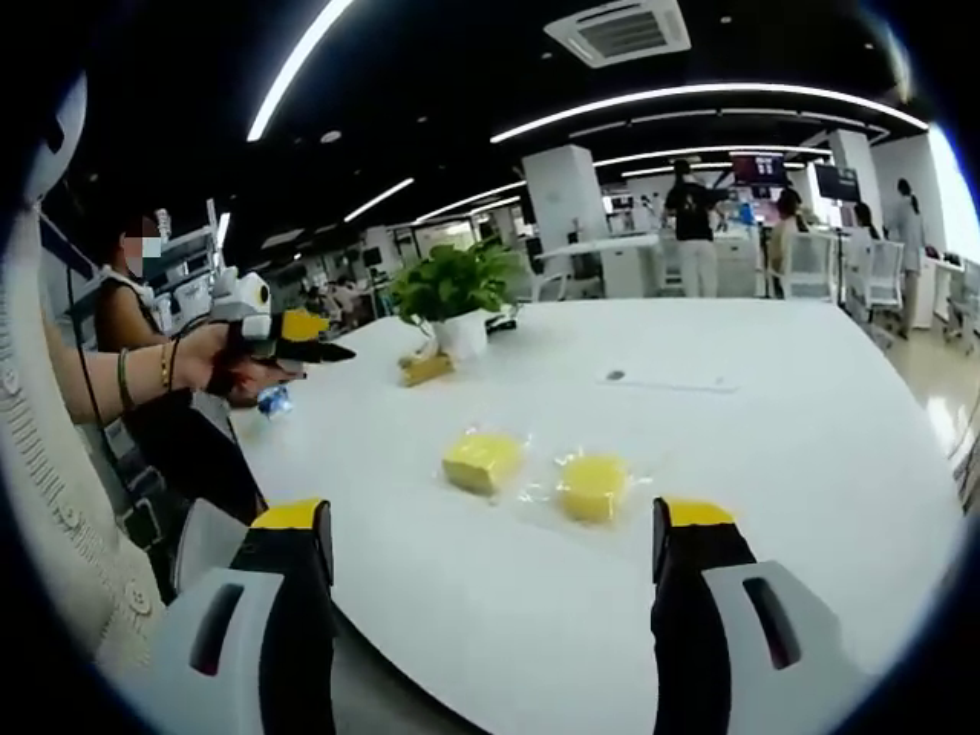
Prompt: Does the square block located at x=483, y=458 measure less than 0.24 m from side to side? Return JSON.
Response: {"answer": true}

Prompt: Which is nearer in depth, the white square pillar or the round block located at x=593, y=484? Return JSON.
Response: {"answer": "round block"}

